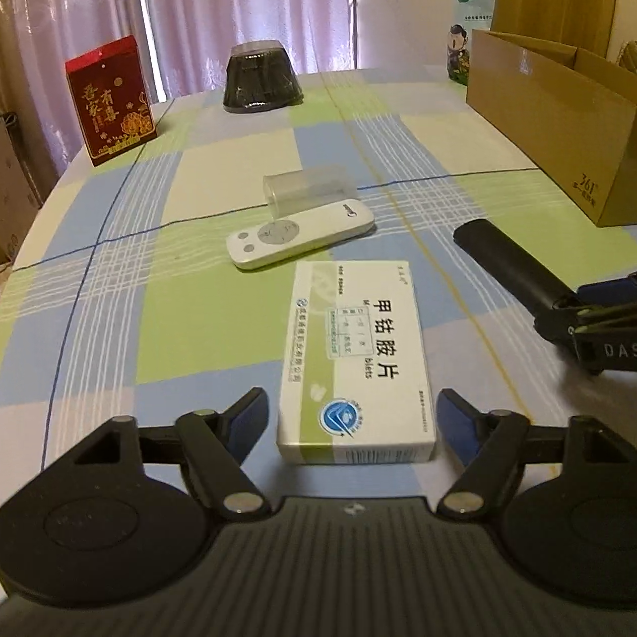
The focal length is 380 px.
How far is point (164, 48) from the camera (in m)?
1.061
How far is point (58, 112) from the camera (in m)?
1.020
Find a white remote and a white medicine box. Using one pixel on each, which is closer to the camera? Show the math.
White remote: pixel (302, 234), depth ≈ 27.3 cm
White medicine box: pixel (358, 364), depth ≈ 18.1 cm
Comparison: 18.1 < 27.3
Closer: white medicine box
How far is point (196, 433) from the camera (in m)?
0.085
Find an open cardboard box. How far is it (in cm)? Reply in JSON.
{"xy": [590, 133], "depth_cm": 27.6}
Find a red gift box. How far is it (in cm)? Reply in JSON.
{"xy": [111, 101], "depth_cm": 37.0}
